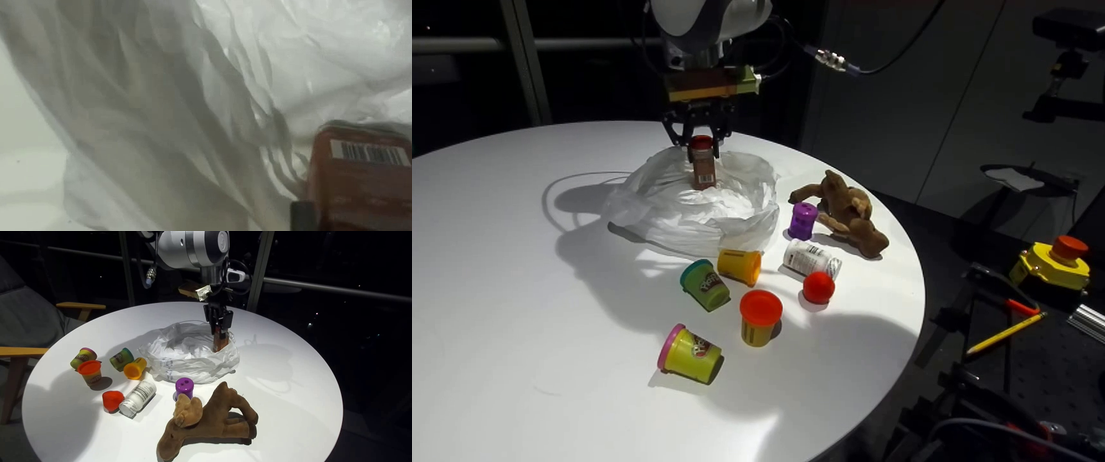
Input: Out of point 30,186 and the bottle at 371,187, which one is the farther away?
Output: point 30,186
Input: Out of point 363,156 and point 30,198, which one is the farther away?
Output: point 30,198
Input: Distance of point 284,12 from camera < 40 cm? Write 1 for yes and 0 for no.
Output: 1
